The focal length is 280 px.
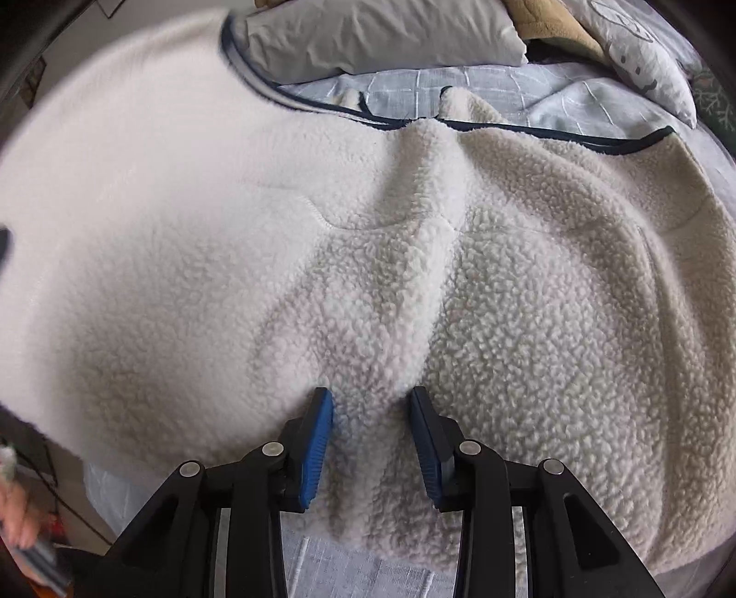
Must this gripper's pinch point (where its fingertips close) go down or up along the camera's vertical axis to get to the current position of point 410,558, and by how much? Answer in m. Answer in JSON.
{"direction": "down", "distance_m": 0.059}

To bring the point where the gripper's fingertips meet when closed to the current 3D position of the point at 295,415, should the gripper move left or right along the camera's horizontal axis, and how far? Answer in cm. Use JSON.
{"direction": "left", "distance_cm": 3.0}

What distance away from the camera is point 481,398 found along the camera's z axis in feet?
0.328

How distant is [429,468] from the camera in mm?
76

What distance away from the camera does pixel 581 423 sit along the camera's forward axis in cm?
8.0

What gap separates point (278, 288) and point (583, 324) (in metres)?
0.137

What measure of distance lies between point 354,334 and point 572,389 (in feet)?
0.301

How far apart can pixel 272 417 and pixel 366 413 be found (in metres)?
0.037

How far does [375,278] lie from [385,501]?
0.305ft

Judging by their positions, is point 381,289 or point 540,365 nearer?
point 540,365

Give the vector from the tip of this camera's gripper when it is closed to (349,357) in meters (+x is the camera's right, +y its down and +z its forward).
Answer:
(-0.009, -0.022, -0.016)

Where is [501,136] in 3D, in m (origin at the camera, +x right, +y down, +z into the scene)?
(0.088, -0.123, 0.146)

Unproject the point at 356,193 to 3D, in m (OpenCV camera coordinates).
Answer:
(-0.007, -0.072, 0.151)

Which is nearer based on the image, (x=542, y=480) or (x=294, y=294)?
(x=542, y=480)

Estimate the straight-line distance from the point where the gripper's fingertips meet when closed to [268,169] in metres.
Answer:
0.153

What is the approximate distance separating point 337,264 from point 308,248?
0.019 m

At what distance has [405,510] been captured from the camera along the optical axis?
0.296 ft

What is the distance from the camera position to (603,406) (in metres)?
0.078

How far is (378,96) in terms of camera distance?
27.6 centimetres

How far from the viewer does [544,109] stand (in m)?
0.203

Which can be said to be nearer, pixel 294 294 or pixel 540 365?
pixel 540 365

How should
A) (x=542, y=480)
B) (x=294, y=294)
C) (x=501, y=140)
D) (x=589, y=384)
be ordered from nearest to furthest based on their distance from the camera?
(x=542, y=480)
(x=589, y=384)
(x=294, y=294)
(x=501, y=140)

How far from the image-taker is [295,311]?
0.121 metres

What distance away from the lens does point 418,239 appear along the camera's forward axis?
11.9 cm

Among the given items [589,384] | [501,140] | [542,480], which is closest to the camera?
[542,480]

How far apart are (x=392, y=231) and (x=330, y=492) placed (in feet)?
0.385

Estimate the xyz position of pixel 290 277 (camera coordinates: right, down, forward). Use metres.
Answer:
(-0.037, -0.020, 0.128)
